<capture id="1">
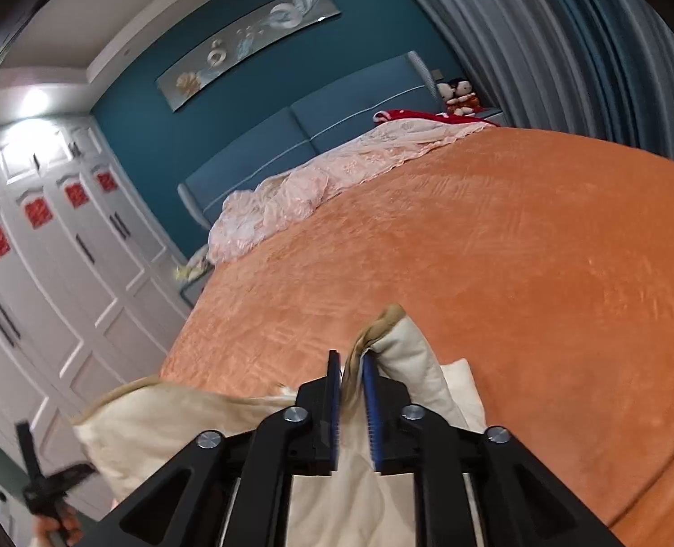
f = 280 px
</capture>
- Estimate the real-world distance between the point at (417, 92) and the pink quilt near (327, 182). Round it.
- Approximately 1.0 meters.
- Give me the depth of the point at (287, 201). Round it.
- Approximately 1.4 meters.
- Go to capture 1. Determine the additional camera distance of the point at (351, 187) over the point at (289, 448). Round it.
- Approximately 1.3 meters.
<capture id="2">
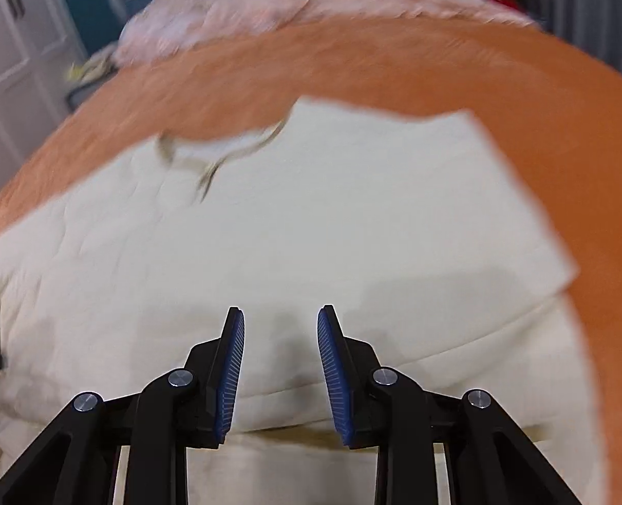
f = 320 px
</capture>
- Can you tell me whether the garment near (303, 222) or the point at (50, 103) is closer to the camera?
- The garment near (303, 222).
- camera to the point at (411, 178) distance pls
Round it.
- Approximately 0.2 meters.
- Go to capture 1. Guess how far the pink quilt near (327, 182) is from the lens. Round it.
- Approximately 1.3 meters.
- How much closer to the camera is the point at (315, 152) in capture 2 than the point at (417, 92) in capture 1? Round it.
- 1.2 meters.
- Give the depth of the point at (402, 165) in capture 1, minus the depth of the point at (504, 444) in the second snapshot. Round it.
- 1.2 meters.
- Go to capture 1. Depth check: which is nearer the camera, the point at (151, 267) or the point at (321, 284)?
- The point at (321, 284).
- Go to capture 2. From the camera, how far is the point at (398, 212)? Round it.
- Approximately 0.2 meters.
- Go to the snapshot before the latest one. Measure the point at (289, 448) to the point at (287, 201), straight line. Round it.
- Approximately 1.4 meters.
